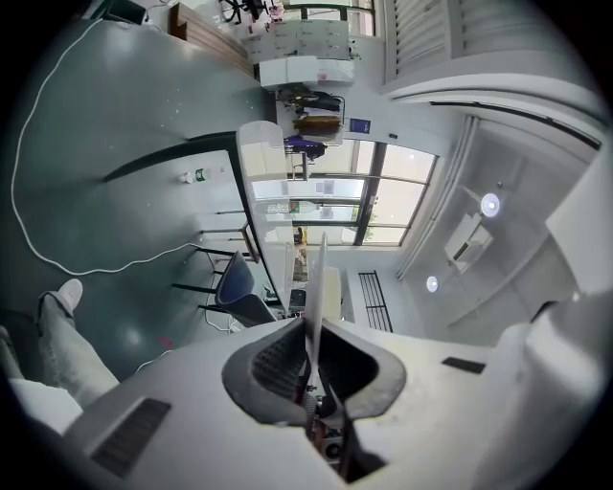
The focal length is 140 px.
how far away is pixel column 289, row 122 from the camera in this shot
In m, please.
2.53
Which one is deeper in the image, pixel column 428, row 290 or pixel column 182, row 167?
pixel column 428, row 290
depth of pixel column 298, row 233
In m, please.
4.61
